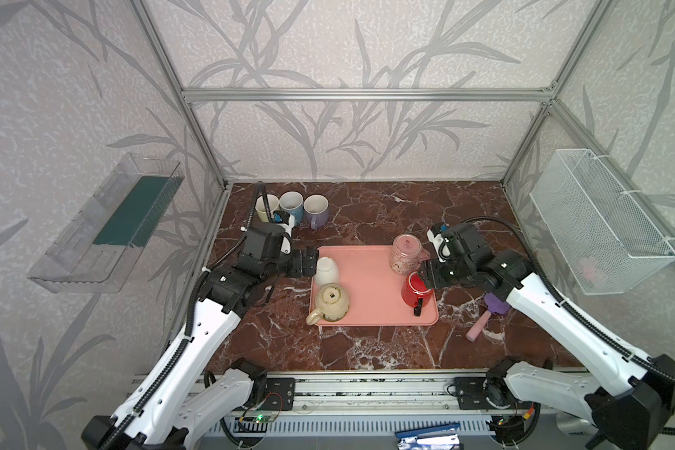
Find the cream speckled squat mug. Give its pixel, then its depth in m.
(333, 302), 0.816 m
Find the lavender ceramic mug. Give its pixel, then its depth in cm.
(317, 206), 108.1 cm
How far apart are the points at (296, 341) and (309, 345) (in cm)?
4.1
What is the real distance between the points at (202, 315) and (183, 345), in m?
0.04
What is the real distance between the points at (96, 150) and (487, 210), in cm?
120.6
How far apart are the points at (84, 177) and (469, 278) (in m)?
0.82
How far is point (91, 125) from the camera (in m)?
0.66
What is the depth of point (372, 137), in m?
1.13
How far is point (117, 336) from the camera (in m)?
0.73
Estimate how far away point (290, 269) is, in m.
0.65
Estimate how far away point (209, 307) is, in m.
0.46
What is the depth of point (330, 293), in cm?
83.6
